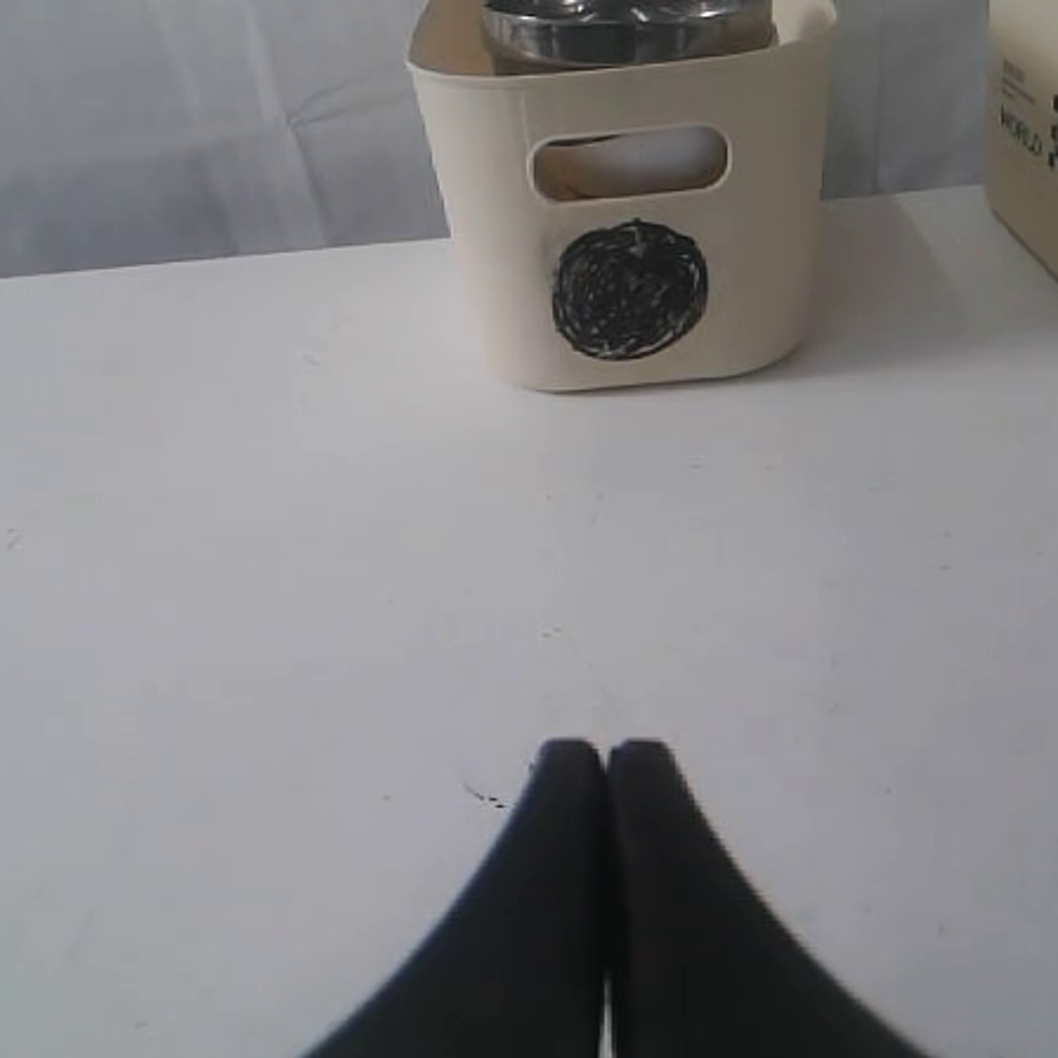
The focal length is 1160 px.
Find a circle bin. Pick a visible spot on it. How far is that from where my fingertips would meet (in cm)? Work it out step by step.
Where the fingertips would meet: at (605, 824), depth ≈ 12.0 cm
Circle bin: at (631, 213), depth ≈ 47.0 cm
Forward = object depth - fingertip depth = 47.0 - 12.0 = 35.0 cm
Right of the fingertips ≈ 1.6 cm
Down from the fingertips ≈ -15.3 cm
Total distance = √(forward² + right² + down²) = √(35.0² + 1.6² + (-15.3)²) = 38.2 cm
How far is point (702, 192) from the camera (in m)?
0.465
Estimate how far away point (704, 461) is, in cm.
47.5
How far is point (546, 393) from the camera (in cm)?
53.7
